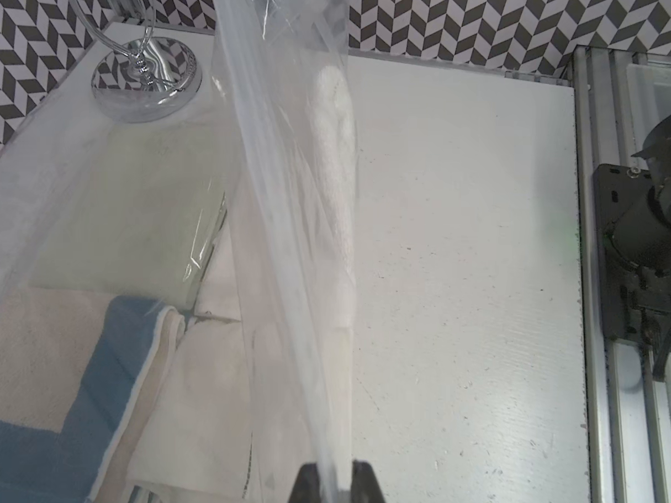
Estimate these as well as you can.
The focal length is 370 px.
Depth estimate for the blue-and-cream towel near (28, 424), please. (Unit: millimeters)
286 millimeters
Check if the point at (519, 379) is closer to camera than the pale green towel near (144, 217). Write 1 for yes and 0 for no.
1
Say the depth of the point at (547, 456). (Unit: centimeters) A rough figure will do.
30 centimeters
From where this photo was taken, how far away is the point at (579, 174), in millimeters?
425 millimeters
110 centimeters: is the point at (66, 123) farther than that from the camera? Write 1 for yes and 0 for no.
0
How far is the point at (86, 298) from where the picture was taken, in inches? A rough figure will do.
13 inches
